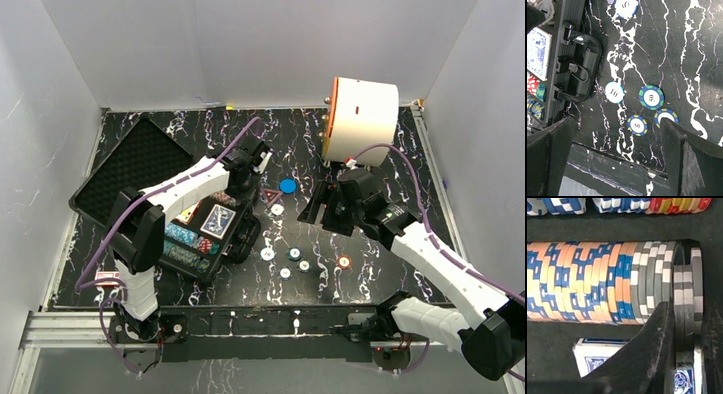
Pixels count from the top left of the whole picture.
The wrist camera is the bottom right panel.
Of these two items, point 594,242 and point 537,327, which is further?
point 537,327

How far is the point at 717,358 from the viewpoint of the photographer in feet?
0.28

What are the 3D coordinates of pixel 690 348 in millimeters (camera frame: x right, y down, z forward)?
(22, 17, 124)

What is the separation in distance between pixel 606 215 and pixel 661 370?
0.10m

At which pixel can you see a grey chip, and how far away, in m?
[687,280], 0.140 m

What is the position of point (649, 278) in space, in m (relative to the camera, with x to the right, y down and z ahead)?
(0.011, -0.007, 0.155)

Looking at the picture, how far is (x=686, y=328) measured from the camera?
12.7cm

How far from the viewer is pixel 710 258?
6.18 inches

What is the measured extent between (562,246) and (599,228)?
0.02m

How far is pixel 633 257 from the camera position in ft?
0.52

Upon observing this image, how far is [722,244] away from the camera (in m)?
0.15

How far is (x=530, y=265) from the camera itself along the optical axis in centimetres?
17.1

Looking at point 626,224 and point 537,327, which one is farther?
point 537,327

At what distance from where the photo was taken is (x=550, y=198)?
150 mm

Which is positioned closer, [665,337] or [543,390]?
[543,390]

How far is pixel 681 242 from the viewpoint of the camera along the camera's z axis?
0.513 ft

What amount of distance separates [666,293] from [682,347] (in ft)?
0.11

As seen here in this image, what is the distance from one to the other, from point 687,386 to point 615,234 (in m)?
0.08
